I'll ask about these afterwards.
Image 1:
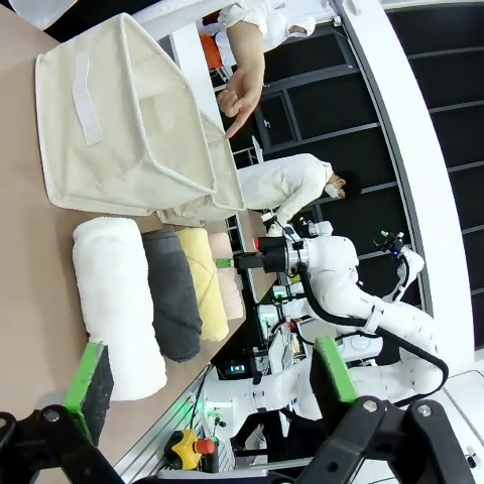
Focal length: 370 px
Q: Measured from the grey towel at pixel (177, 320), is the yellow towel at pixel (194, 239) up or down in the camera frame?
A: up
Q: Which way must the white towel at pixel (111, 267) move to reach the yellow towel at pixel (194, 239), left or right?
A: right
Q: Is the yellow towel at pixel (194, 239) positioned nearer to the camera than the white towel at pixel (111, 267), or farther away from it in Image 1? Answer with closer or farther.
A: farther
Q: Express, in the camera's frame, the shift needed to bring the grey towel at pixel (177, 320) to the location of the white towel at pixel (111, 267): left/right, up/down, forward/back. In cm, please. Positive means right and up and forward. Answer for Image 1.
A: -5.9, +8.6, -15.1
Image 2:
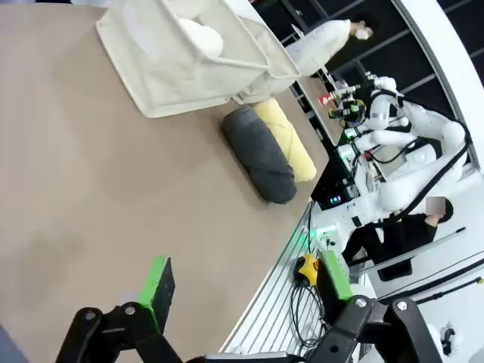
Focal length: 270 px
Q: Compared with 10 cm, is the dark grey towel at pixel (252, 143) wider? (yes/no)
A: no
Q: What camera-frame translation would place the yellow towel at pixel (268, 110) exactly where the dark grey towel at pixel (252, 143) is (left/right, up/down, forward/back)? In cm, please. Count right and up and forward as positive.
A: -4.3, -10.4, -13.7
